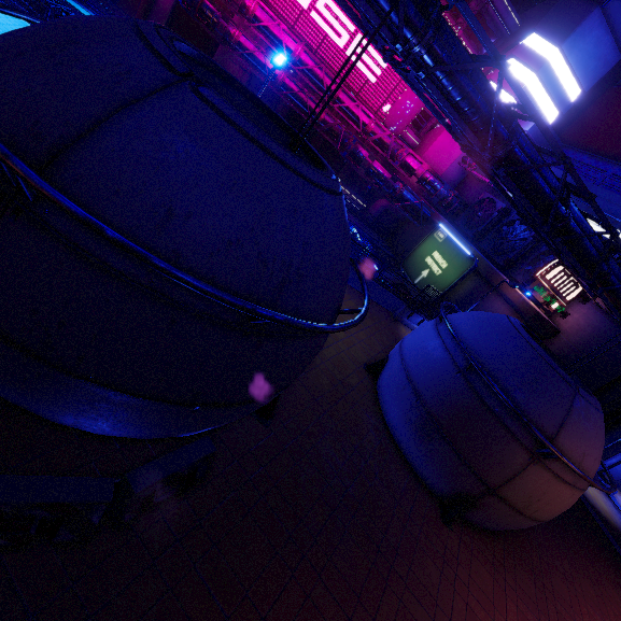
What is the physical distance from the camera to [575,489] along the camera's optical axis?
950 centimetres

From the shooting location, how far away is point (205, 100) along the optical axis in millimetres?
4463

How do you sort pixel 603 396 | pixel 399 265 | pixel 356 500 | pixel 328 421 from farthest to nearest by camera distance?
pixel 399 265
pixel 603 396
pixel 328 421
pixel 356 500

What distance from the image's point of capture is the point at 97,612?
14.1 ft

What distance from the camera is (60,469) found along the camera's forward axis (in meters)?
5.11

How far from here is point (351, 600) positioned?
6.43 m

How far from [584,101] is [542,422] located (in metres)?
48.8

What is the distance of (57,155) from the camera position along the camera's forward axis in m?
3.85

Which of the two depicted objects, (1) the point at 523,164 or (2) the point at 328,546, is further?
(1) the point at 523,164

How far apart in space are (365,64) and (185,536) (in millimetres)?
42427

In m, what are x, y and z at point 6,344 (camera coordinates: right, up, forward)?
(-3.63, -0.42, 4.25)

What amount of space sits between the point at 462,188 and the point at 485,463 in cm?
3664

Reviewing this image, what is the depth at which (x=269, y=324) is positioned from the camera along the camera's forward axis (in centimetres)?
505

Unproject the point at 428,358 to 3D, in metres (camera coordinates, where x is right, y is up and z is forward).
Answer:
(3.87, -1.59, 11.07)

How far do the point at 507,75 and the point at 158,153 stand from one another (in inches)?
502

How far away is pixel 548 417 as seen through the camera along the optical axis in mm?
9210

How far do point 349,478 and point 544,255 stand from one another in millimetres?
26081

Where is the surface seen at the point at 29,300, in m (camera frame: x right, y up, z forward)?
(-3.15, 0.10, 3.98)

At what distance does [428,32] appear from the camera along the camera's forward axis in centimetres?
1054

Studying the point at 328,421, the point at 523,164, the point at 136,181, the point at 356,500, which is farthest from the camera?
the point at 523,164

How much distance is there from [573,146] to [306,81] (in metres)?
28.4

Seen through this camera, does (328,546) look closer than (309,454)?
Yes

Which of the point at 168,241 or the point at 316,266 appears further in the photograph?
the point at 316,266
